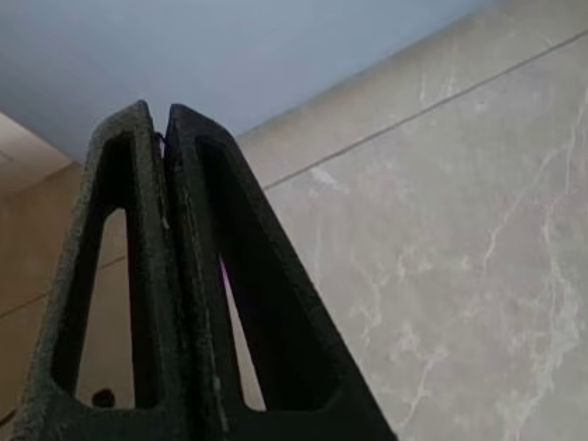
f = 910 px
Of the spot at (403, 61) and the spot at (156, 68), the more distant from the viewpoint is the spot at (403, 61).
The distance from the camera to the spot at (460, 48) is 46 inches.
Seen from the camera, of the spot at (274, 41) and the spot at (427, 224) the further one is the spot at (427, 224).
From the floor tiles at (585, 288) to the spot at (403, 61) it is 13 inches.
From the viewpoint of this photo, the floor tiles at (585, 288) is 43 inches away.
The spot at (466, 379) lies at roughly 43 inches from the camera.
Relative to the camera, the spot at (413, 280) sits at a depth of 45 inches.
